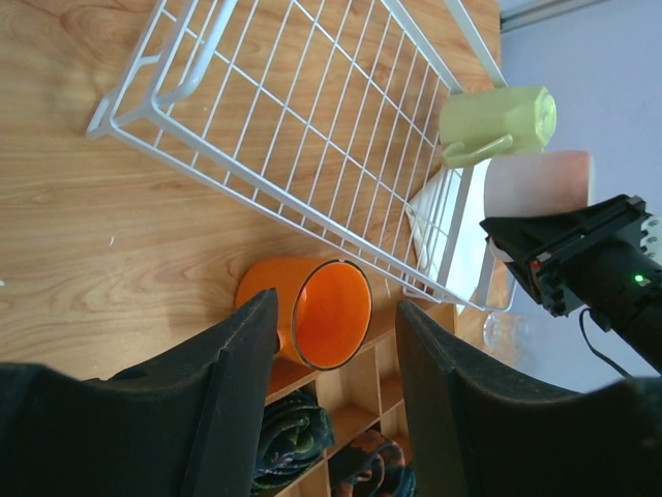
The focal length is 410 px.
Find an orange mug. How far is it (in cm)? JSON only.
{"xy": [325, 297], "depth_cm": 37.8}
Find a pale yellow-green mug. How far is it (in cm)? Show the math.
Location: (502, 121)
Endpoints: (440, 133), (555, 117)
Size in the image = √((555 − 440)² + (133 − 117)²) = 116 px
True size ≈ 12.4 cm
Depth = focal length × true size ÷ size in the image = 410 × 12.4 ÷ 116 = 43.8 cm
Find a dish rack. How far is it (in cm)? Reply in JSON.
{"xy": [297, 71], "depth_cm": 38.2}
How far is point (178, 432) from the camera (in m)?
0.059
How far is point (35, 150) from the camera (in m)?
0.243
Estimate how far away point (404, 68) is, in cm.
50.6
